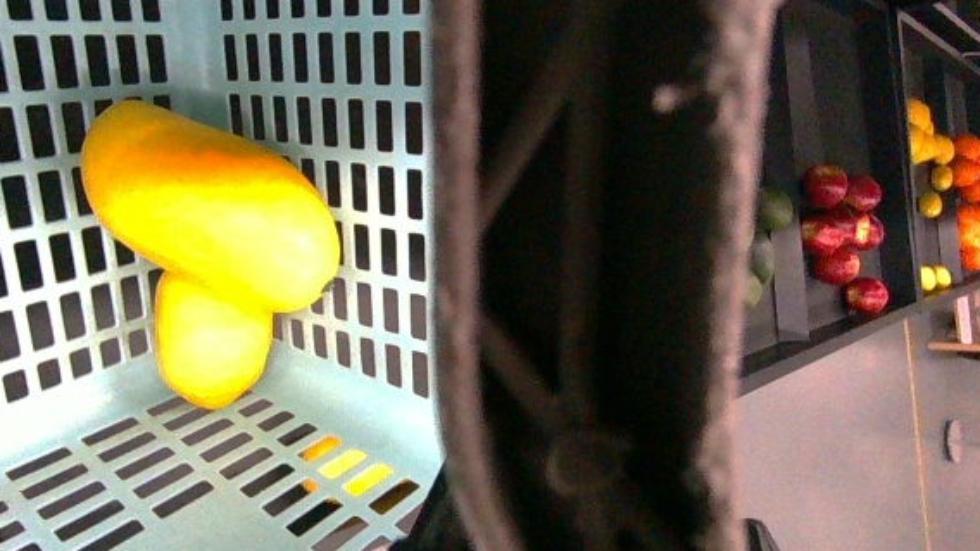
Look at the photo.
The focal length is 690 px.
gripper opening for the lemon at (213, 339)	5 centimeters.
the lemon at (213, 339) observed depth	30 centimeters.
